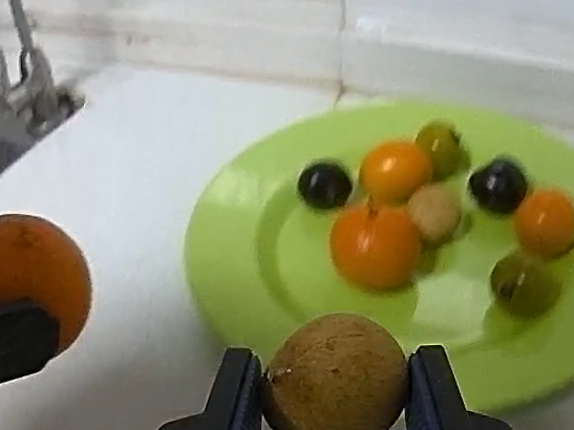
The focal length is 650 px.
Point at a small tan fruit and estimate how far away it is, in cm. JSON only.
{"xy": [332, 390], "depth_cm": 10.4}
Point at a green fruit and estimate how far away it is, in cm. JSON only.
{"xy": [524, 282], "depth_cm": 25.9}
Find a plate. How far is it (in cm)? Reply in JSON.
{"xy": [256, 254], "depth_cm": 30.5}
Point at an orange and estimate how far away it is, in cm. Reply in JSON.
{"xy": [11, 258], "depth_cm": 13.5}
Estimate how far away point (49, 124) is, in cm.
46.3
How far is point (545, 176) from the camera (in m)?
0.33
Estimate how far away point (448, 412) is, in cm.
9.4
